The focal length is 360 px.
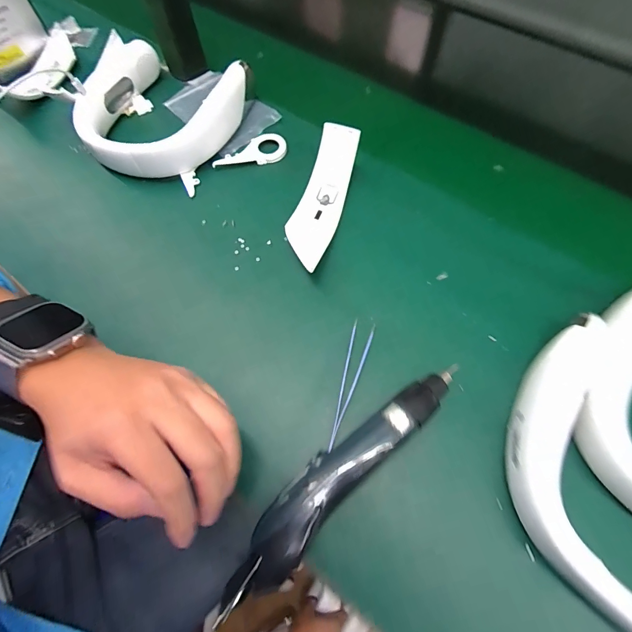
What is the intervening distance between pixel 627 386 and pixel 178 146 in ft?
1.61

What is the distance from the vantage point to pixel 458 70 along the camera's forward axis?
1155mm

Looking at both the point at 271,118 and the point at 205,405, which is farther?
the point at 271,118

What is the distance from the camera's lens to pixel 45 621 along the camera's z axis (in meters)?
0.36

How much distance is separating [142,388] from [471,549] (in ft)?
0.89

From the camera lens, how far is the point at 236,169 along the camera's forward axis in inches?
17.69

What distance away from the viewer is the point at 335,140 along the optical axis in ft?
1.35

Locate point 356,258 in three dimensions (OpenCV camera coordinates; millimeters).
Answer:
(45, -63, 392)

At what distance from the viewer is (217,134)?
436mm

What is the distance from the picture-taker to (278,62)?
23.31 inches

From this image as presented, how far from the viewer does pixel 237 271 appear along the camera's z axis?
0.39 m

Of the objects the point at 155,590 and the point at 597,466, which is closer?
the point at 597,466

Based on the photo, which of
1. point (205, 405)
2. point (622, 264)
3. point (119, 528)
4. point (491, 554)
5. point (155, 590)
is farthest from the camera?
point (119, 528)

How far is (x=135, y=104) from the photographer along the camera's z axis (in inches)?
19.69

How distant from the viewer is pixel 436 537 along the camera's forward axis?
27.8cm

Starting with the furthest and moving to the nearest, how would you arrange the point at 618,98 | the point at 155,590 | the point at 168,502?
the point at 618,98, the point at 155,590, the point at 168,502

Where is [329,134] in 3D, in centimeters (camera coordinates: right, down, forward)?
(1.6, -20.9, 41.0)

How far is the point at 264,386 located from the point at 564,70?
128.5cm

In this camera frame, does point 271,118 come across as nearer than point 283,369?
No

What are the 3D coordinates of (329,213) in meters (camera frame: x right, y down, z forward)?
(0.017, -0.122, 0.422)

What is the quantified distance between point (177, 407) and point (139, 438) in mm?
26

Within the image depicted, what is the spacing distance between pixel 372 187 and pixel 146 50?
1.244 ft

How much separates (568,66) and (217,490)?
1381 mm
